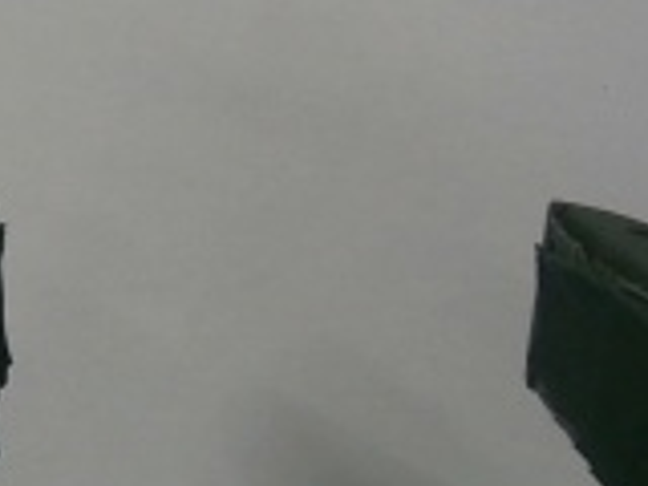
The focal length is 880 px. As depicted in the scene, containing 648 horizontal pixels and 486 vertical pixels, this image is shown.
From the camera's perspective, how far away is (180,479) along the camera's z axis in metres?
0.140

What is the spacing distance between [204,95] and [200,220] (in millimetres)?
32

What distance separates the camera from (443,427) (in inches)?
5.84

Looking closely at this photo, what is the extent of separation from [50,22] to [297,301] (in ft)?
0.300

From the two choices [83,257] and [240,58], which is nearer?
[83,257]

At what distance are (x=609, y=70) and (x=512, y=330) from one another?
0.067 meters

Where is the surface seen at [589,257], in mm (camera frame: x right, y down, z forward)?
(27, 1, 96)

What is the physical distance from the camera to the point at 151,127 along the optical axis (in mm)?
178

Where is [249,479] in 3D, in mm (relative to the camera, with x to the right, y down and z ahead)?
(-12, 38, 141)

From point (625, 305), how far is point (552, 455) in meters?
0.064

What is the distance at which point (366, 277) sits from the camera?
0.532 ft

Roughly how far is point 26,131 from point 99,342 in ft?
0.172

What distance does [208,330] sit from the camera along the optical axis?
154 millimetres

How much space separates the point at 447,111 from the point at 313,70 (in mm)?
29

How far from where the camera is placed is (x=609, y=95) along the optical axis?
7.44 inches

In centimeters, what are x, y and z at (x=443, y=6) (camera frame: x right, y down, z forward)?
(2.6, -5.3, 20.1)

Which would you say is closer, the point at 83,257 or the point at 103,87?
the point at 83,257

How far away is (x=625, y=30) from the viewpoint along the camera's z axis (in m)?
0.199

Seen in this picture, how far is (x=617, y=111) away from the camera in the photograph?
18.7 cm

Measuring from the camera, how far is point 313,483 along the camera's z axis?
0.465 feet
